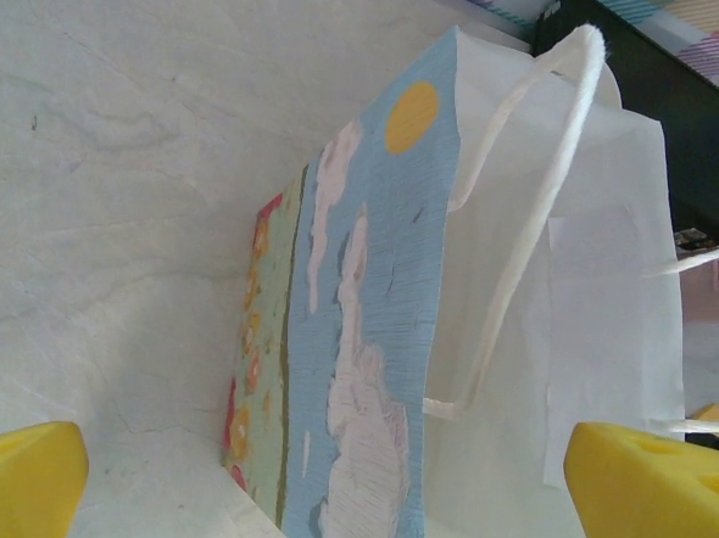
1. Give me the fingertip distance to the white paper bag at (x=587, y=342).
18.1 centimeters.
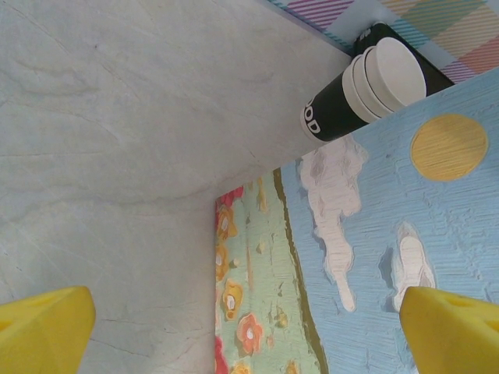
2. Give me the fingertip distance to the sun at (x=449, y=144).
11.9 centimeters.
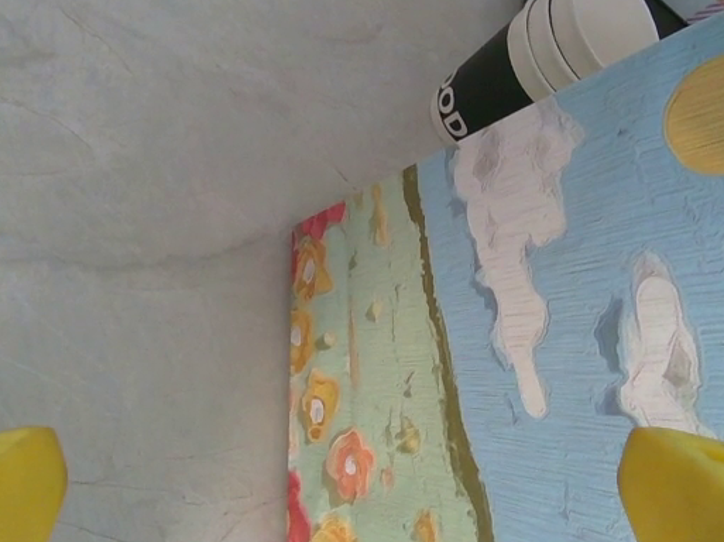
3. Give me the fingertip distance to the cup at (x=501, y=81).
33.1 centimeters.
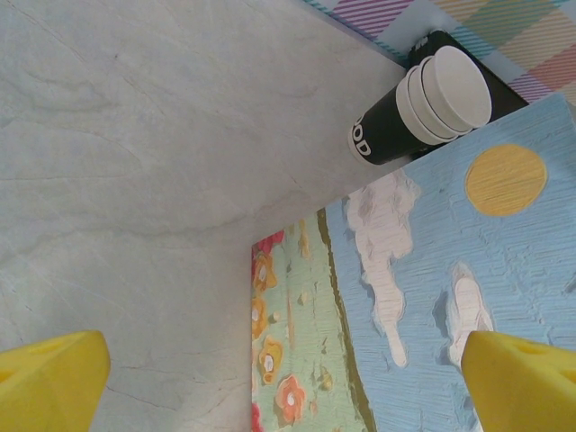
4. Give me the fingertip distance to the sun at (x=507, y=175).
12.0 centimeters.
